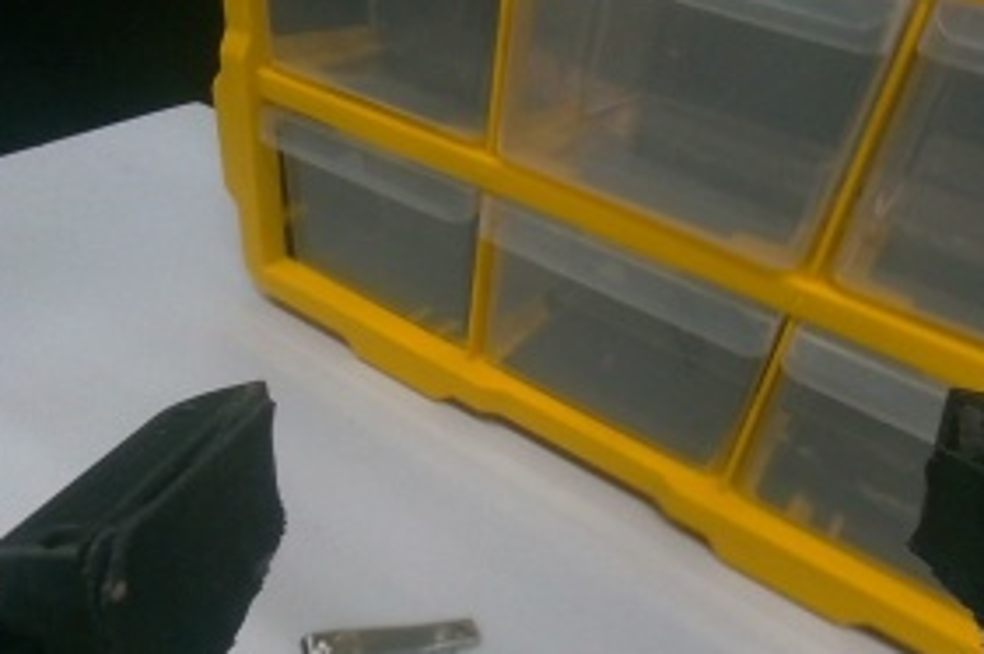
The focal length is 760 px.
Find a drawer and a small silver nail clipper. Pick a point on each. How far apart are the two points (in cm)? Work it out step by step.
Drawer: pixel (642, 344), depth ≈ 28.4 cm
Small silver nail clipper: pixel (344, 648), depth ≈ 23.9 cm
Offset across the image ≈ 14.0 cm
Depth offset = 28.4 − 23.9 = 4.5 cm
Straight-line distance = √(offset across the image² + depth offset²) = √(14.0² + 4.5²) = 14.7 cm
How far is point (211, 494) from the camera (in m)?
0.08
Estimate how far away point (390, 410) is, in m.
0.34
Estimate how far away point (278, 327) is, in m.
0.38
